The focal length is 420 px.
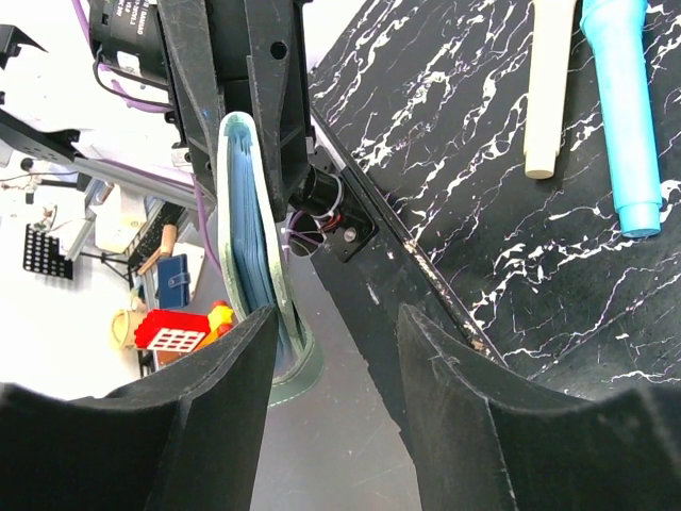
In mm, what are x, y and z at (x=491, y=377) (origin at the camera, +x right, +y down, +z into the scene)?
(30, 24, 83)

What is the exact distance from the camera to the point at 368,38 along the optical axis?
63.2 cm

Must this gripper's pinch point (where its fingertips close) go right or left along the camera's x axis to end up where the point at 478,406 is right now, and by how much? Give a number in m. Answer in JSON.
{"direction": "right", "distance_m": 0.023}

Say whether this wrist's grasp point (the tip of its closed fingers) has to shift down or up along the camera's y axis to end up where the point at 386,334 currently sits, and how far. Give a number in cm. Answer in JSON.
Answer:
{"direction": "down", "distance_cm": 6.7}

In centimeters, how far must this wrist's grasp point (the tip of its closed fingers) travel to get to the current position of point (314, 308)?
43.0

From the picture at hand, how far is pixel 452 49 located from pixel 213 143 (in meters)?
0.447

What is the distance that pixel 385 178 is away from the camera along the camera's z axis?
1.775ft

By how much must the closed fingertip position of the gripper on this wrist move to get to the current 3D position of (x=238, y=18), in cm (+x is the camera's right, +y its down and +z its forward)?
(-4.8, -13.5, 4.9)

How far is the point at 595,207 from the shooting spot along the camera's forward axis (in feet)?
1.196

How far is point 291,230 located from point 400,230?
0.195 m

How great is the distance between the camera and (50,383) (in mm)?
2138

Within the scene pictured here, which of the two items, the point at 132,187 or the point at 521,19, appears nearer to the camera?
the point at 521,19

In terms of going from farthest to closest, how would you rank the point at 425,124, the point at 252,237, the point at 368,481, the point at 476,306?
the point at 425,124 > the point at 368,481 > the point at 476,306 > the point at 252,237

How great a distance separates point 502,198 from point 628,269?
5.23 inches

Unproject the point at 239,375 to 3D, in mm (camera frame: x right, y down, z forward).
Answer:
(-23, 26, 94)

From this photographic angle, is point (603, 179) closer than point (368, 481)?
Yes

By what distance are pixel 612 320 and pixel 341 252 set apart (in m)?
0.321

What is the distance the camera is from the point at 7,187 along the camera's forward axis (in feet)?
3.842

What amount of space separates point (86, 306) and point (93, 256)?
0.419 metres

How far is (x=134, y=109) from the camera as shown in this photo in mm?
382

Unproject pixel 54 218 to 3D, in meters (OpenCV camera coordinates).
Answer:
(-0.859, -0.123, 1.238)

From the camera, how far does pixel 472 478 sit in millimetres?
67

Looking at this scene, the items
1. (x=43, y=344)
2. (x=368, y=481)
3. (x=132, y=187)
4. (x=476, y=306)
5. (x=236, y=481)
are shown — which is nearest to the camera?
(x=236, y=481)

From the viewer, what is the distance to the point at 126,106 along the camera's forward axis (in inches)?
15.05

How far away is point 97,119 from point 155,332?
1.139ft

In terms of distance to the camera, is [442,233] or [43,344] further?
[43,344]

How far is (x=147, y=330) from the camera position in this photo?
0.639 metres
